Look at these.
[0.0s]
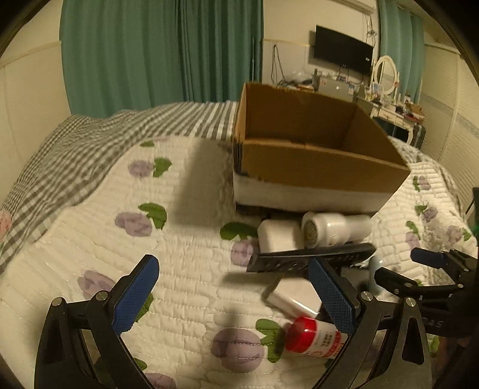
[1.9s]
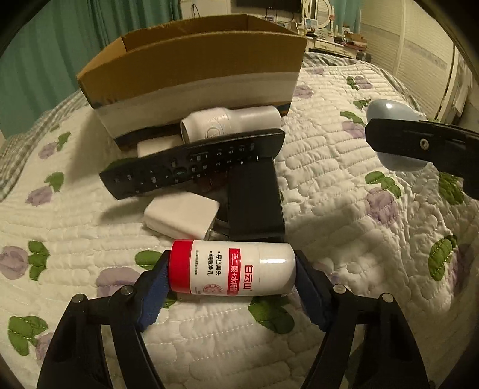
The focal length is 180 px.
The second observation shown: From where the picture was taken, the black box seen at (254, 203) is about 0.126 m away.
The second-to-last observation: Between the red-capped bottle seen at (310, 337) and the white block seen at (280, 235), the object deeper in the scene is the white block.
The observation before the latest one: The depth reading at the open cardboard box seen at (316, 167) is 0.150 m.
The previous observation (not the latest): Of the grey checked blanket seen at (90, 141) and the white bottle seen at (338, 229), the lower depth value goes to the white bottle.
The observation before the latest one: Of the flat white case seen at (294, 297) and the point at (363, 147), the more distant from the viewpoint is the point at (363, 147).
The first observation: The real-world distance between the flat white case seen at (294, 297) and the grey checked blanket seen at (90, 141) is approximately 0.435 m.
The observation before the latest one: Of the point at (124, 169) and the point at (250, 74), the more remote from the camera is the point at (250, 74).
